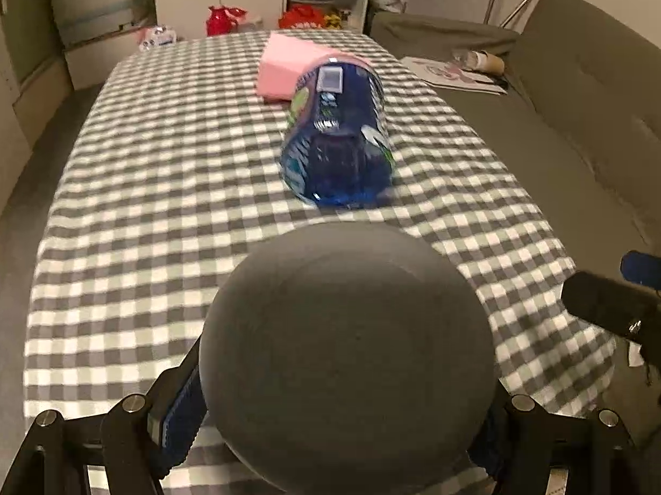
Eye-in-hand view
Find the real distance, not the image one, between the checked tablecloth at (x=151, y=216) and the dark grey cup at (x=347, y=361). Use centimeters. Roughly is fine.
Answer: 18
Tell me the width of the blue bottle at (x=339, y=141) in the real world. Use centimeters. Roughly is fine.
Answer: 6
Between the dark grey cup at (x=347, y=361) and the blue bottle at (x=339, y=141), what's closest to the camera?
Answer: dark grey cup
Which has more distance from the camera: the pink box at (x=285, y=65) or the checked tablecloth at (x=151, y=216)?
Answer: pink box
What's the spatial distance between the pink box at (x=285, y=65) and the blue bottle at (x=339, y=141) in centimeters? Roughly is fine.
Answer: 13
